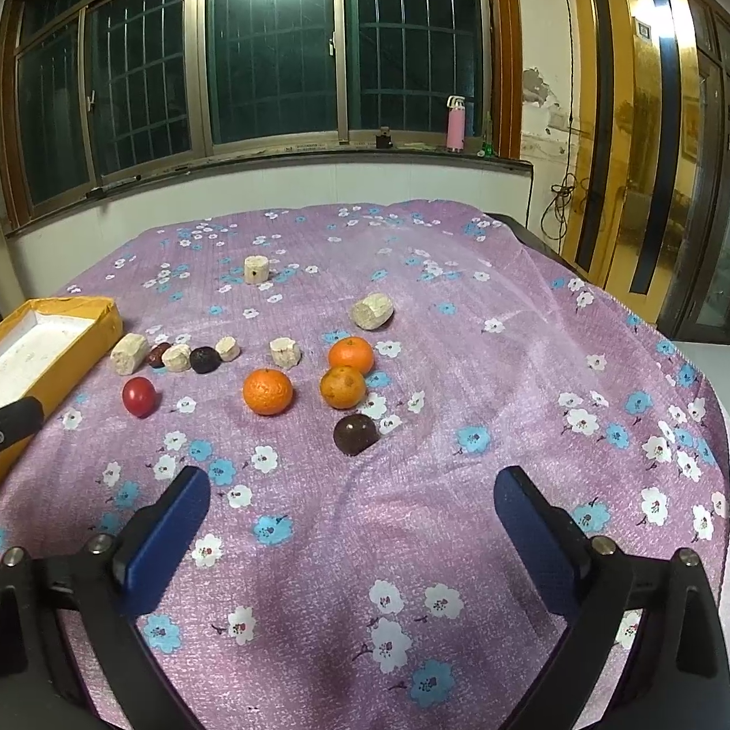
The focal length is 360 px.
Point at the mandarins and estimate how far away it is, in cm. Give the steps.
Position in the image: (267, 391)
Edge pixels: (242, 392), (295, 392)
Span in pixels = 295 - 242 = 53 px
True span ≈ 3.7 cm
Depth = focal length × true span / span in pixels = 360 × 3.7 / 53 = 25.1 cm
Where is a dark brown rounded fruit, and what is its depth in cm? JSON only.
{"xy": [355, 434], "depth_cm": 21.2}
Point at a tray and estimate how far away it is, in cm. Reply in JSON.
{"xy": [84, 338], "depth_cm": 27.9}
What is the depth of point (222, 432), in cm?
23.3
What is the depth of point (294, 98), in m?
1.121
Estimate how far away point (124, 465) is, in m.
0.205
